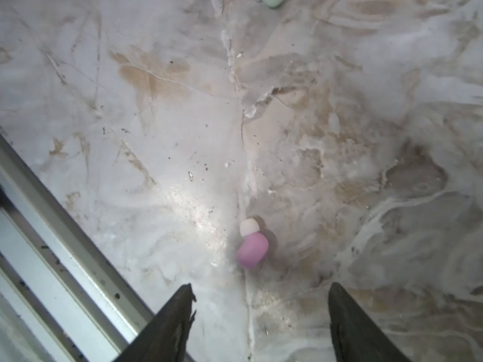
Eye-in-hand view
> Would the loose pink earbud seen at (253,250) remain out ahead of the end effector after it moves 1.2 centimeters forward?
Yes
